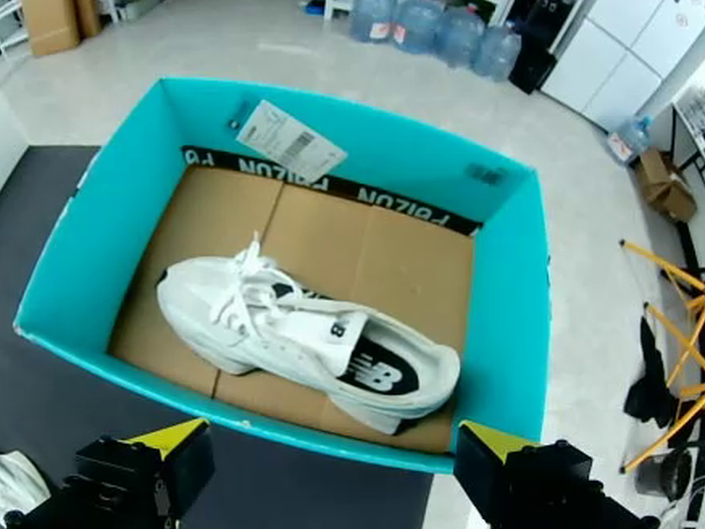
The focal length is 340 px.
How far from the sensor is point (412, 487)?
0.976 ft

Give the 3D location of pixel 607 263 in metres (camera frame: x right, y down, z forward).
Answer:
(1.409, -0.053, 1.510)

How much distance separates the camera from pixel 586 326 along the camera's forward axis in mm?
1315

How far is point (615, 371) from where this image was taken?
1247mm

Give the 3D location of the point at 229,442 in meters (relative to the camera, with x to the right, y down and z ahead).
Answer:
(-0.122, 0.175, 0.291)

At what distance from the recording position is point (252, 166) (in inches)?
15.93

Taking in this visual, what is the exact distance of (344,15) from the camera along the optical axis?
7.108 feet

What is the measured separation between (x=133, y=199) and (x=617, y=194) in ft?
8.479

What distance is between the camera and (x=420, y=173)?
0.355 meters

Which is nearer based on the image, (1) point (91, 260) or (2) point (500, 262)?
(1) point (91, 260)

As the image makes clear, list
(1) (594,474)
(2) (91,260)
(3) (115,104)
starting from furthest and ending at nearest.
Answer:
(3) (115,104), (1) (594,474), (2) (91,260)

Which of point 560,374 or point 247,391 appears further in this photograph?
point 560,374

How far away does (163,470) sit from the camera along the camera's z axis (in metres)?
0.063

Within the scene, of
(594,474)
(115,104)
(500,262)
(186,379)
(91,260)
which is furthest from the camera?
(115,104)

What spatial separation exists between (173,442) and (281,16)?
2.844 m

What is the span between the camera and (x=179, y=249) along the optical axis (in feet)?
1.193

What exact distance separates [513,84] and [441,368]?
260.7cm

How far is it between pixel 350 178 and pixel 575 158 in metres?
2.166

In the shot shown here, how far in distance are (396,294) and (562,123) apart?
8.085ft

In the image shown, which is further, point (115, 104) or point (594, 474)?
point (115, 104)

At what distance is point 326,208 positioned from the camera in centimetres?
41.6

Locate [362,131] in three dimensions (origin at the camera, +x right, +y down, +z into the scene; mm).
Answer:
(10, -132, 321)

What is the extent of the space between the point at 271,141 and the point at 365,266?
17.8 cm
